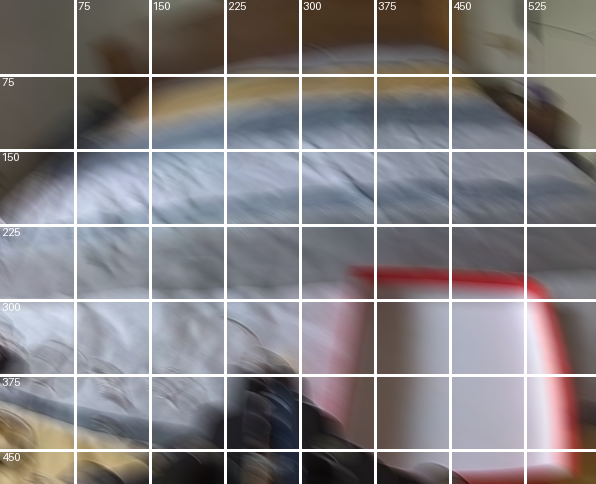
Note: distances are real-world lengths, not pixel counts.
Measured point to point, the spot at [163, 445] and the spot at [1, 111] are 200 centimeters apart.
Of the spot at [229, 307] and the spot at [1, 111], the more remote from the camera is the spot at [1, 111].
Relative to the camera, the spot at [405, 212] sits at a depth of 52 centimeters.
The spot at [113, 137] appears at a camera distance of 132 centimeters.
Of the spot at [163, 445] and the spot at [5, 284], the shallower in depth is the spot at [163, 445].
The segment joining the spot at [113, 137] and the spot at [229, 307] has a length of 129 centimeters.
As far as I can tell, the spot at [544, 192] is 53 centimeters from the camera.
